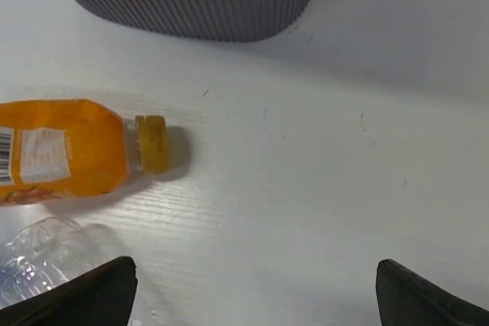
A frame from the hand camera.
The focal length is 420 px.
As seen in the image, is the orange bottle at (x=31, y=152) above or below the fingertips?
above

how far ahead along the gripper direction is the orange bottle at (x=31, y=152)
102 mm

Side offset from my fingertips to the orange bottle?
135 mm left

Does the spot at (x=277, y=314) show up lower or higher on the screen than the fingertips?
lower

